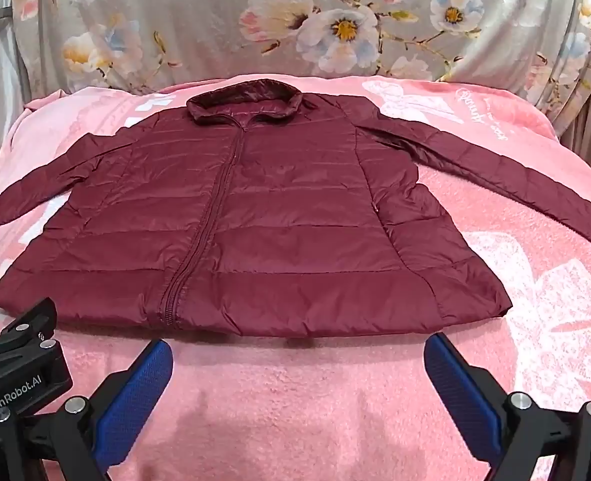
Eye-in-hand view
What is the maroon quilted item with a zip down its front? It is a padded puffer jacket.
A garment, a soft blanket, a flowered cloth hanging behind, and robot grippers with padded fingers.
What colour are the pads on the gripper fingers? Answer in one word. Blue
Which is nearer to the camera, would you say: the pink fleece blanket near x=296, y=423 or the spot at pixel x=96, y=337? pink fleece blanket near x=296, y=423
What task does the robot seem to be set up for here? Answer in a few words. Folding clothing
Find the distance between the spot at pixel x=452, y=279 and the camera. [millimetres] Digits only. 241
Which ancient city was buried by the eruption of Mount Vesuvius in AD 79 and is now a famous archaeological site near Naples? The city was Pompeii.
